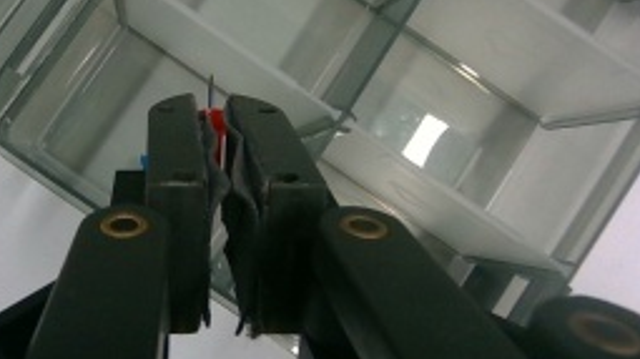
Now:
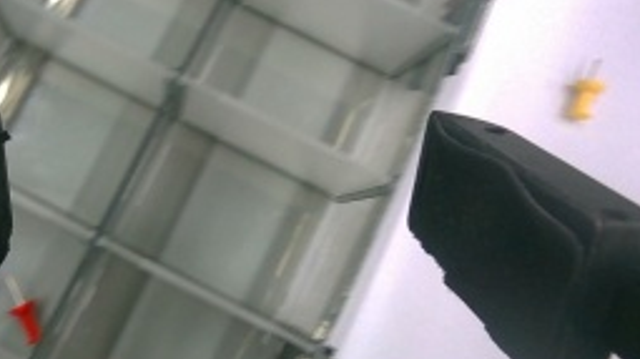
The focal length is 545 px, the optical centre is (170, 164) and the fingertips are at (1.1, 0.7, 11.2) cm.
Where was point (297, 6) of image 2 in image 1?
out of view
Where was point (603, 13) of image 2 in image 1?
out of view
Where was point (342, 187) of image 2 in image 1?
[569, 107]
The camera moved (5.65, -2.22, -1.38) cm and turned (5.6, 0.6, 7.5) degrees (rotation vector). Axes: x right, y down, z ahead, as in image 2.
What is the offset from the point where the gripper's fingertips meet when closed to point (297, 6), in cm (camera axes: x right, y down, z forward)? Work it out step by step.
Match in image 1: out of view, so can't triangulate
Estimated depth: about 17.8 cm
Right of the camera = (x - centre x) * depth / focal length = (297 - 170) * 17.8 / 545 = 4.1 cm
Down from the camera = (y - centre y) * depth / focal length = (6 - 164) * 17.8 / 545 = -5.2 cm
Offset = (right, down, depth) - fingertips = (4.1, -5.2, 17.8) - (1.1, 0.7, 11.2) = (3.0, -5.9, 6.6) cm
Between the fingers? no
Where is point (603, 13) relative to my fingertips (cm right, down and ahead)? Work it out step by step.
Match in image 1: out of view, so can't triangulate
Estimated depth: about 20.0 cm
Right of the camera: about 16.1 cm
Down from the camera: about -5.6 cm
Offset = (right, down, depth) - fingertips = (16.1, -5.6, 20.0) - (1.1, 0.7, 11.2) = (15.0, -6.3, 8.8) cm
Between the fingers? no
